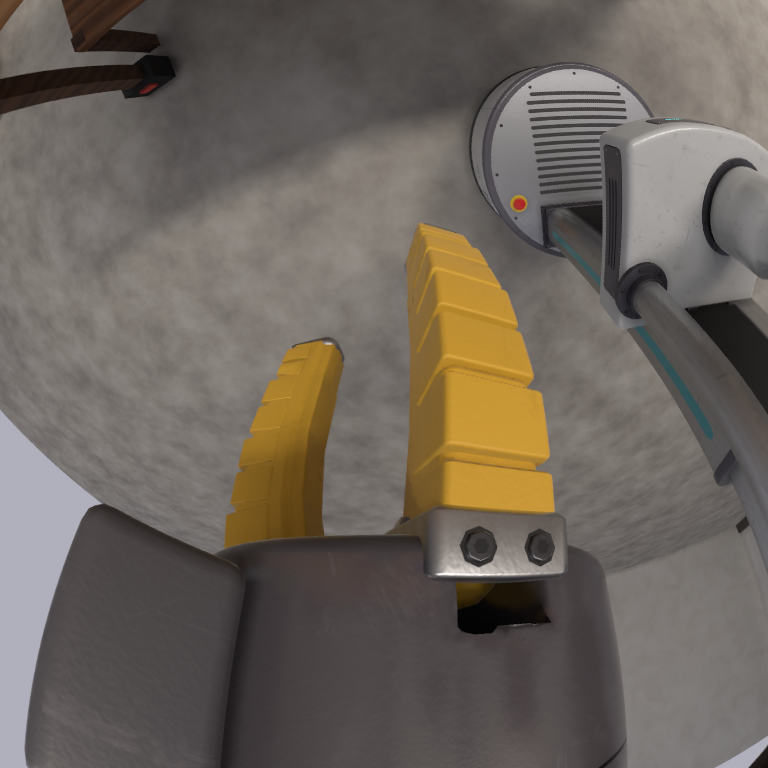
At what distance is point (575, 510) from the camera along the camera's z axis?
2.54m

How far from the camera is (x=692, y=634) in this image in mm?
3021

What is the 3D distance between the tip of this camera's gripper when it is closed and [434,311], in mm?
76

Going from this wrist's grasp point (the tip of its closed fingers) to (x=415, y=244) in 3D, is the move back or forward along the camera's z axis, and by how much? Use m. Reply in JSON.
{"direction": "back", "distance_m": 0.036}

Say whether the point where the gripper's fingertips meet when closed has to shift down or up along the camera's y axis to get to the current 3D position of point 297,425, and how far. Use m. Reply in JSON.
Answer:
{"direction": "down", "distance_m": 0.031}

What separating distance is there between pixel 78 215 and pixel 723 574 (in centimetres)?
845.8

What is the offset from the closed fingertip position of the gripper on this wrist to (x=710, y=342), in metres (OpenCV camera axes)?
(0.341, -0.027, 0.123)

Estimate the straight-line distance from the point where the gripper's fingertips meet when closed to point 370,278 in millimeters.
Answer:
1155

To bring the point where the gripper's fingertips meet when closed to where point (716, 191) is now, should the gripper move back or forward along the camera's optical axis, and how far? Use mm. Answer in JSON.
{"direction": "forward", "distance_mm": 120}

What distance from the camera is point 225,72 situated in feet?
2.32

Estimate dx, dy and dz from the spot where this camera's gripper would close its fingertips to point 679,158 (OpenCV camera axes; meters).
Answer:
(0.346, -0.252, 0.115)

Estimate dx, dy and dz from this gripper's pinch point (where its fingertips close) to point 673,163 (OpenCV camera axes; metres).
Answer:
(0.337, -0.245, 0.122)

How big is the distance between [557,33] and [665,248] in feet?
2.97

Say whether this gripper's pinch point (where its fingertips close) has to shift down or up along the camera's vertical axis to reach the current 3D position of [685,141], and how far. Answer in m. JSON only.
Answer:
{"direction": "up", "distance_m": 0.270}

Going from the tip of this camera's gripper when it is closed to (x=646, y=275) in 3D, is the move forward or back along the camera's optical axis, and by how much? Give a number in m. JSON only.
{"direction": "forward", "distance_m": 0.222}

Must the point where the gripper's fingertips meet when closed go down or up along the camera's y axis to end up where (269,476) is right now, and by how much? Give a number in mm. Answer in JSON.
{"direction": "down", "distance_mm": 44}

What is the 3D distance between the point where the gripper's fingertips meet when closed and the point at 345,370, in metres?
1.42

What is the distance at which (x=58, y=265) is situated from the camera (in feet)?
3.67

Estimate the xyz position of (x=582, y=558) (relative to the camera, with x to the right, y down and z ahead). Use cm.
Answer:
(3.0, 2.6, 4.3)

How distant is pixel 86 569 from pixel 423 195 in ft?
3.88
